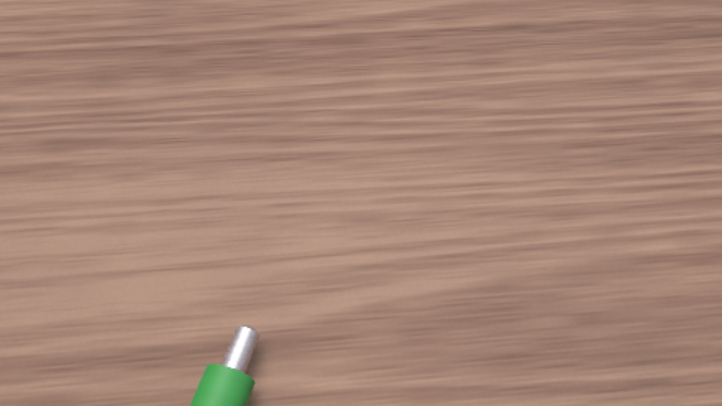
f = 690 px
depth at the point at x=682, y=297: 6.4 inches
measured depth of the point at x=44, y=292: 6.6 inches
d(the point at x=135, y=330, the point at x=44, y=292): 1.0 inches
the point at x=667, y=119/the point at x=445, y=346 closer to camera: the point at x=445, y=346
